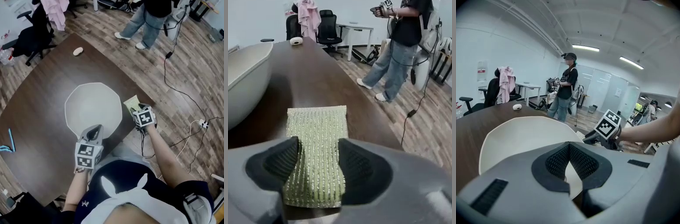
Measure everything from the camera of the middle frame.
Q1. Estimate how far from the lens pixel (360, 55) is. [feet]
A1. 6.2 ft.

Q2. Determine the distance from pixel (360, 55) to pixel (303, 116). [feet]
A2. 7.4 ft.

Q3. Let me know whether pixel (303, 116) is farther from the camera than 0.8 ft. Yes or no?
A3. No.

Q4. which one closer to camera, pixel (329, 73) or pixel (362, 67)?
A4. Pixel (329, 73).

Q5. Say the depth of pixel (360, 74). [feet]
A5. 5.4 ft.

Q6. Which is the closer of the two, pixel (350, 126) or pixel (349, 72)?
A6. Pixel (350, 126).

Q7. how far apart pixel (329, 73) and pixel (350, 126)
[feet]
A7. 0.5 ft.

